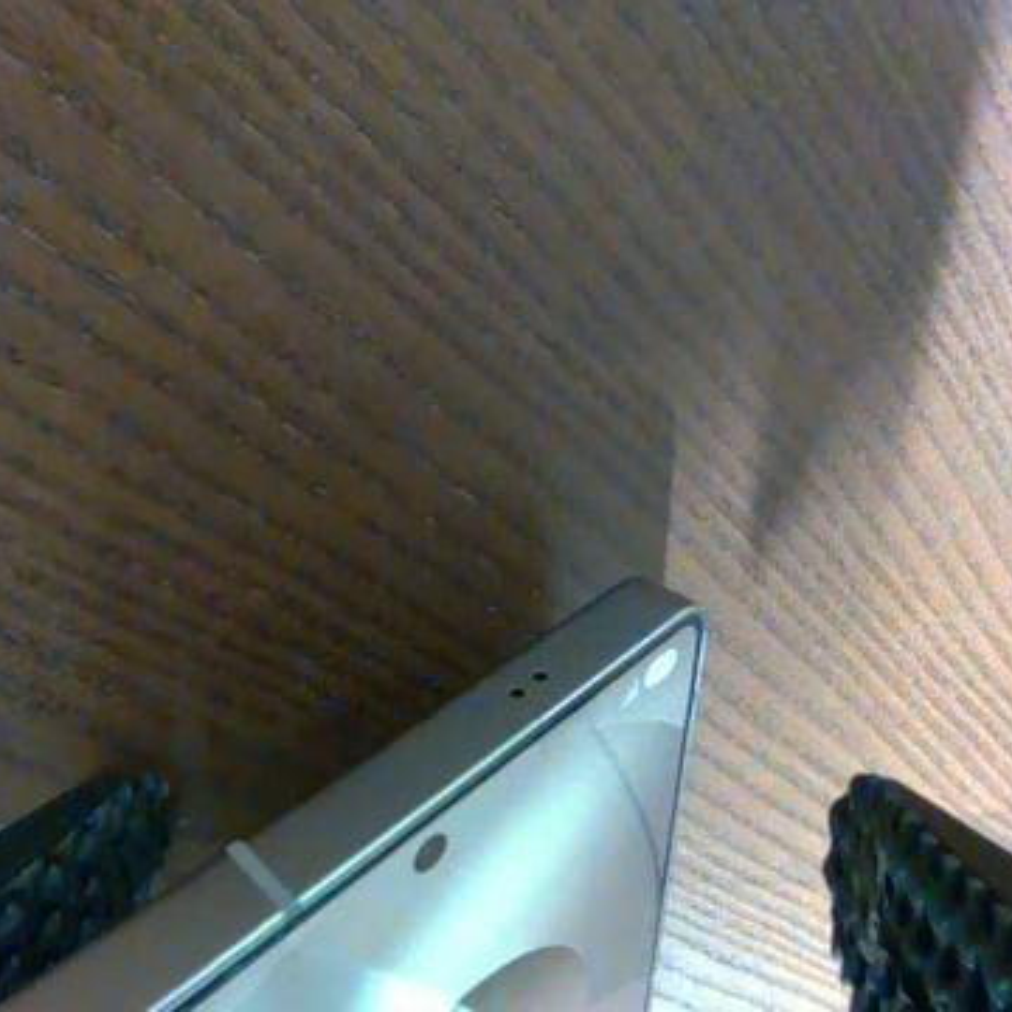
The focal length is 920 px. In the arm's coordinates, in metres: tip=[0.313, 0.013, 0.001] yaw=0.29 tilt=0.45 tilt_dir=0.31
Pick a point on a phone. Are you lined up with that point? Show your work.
Phone: at (448, 889)
Going straight down, the gripper lands at: (481, 830)
Offset right in the image ~ -0.009 m
Offset up in the image ~ 0.006 m, ignoring height (the point only appears below the landing spot because of the viewpoint)
Image right, in the arm's axes = (cos(yaw), sin(yaw)) = (cos(0.29), sin(0.29)) = (0.958, 0.286)
Image up, in the arm's axes = (-sin(yaw), cos(yaw)) = (-0.286, 0.958)
Move = offset right * image right + offset up * image up = -0.009 * (0.958, 0.286) + 0.006 * (-0.286, 0.958) = (-0.010, 0.003) m
Target = tip + move = (0.313, 0.013) + (-0.010, 0.003) = (0.303, 0.016) m
Length of the move = sqrt((-0.010)**2 + 0.003**2) = 0.010 m
Lined up (within 0.02 m)? 0.010 < 0.02, so yes
